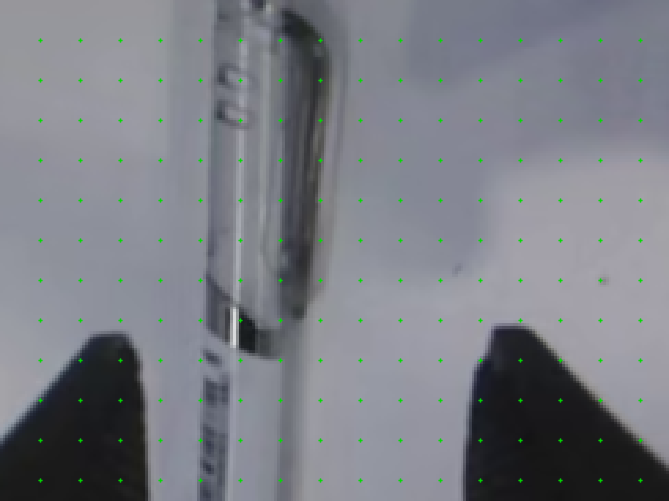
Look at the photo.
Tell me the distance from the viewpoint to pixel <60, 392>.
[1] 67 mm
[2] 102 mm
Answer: [2] 102 mm
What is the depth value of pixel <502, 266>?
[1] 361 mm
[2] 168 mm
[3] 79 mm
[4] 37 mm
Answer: [2] 168 mm
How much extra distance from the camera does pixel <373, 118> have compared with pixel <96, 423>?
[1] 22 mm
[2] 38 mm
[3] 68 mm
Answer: [3] 68 mm
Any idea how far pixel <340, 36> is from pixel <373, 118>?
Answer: 12 mm
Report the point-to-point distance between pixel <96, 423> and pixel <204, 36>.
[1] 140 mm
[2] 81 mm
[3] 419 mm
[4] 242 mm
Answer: [2] 81 mm
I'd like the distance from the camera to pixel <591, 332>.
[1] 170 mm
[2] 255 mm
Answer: [1] 170 mm
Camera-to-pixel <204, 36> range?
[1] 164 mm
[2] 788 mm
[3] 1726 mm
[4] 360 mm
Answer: [1] 164 mm
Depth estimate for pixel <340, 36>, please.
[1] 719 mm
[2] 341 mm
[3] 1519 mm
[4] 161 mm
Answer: [4] 161 mm
